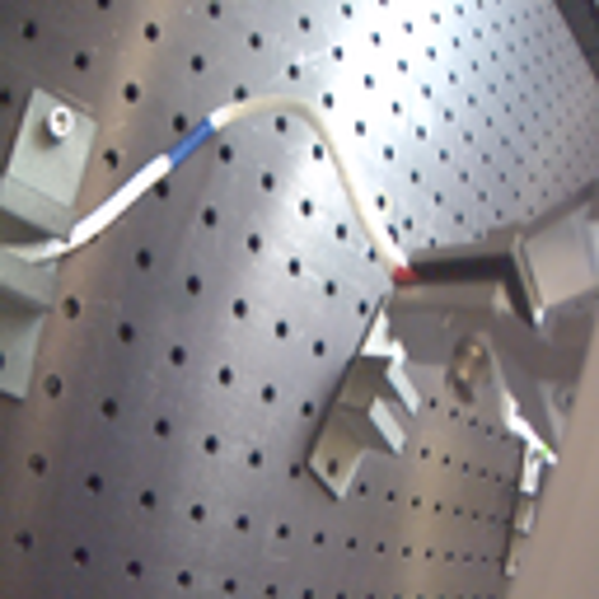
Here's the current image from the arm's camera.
[request] Along the viewing direction, how far away is the spot at pixel [161, 58], in cm?
[reply] Roughly 20.4 centimetres
[request] From the camera, how far is the spot at pixel [386, 25], in cm?
[reply] Roughly 28.9 centimetres
[request] Compare the spot at pixel [156, 348] with the spot at pixel [521, 465]: which one is closer to the camera?
[reply] The spot at pixel [156, 348]
[request] Say which is nearer to the lens: the spot at pixel [484, 479] or the spot at pixel [339, 526].
[reply] The spot at pixel [339, 526]
[request] please estimate depth for the spot at pixel [311, 456]
Answer in cm.
[reply] Roughly 25.0 centimetres
[request] Checking: how far is the spot at pixel [521, 465] from the spot at pixel [156, 348], in cm?
[reply] Roughly 31.6 centimetres
